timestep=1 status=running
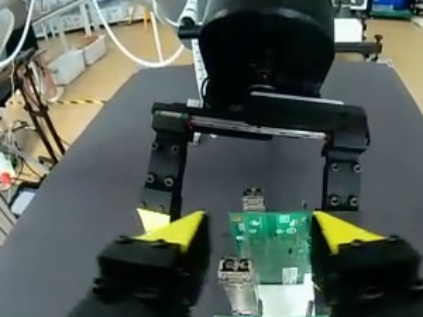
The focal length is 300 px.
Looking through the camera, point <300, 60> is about 134 millimetres away.
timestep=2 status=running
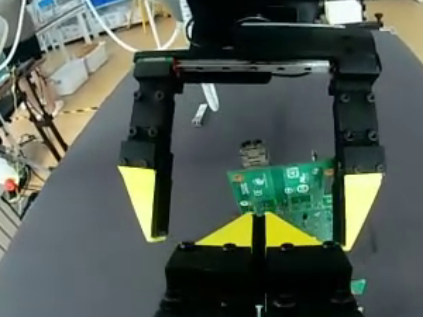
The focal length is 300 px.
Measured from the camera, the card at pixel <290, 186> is 176 millimetres away.
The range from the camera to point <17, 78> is 1210 millimetres.
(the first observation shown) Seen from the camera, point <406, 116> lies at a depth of 449 millimetres.
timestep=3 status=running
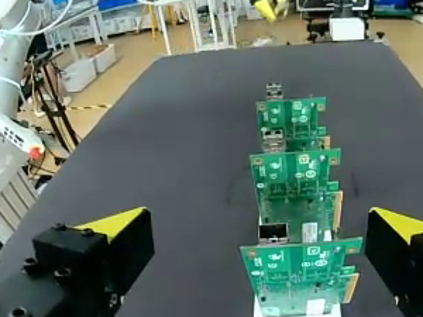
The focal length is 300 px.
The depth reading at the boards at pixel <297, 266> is 157 millimetres.
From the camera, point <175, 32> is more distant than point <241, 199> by 3497 millimetres.
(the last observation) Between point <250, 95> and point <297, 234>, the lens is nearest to point <297, 234>.
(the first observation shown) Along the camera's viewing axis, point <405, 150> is 393 millimetres out.
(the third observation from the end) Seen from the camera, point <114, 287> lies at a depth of 82 millimetres.
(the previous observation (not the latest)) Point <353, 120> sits 128 millimetres from the camera.
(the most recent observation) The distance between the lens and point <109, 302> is 78 millimetres.
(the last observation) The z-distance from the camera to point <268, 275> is 167 millimetres.
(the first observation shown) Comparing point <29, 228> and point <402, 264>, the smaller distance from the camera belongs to point <402, 264>.
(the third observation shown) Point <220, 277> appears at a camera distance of 298 millimetres.
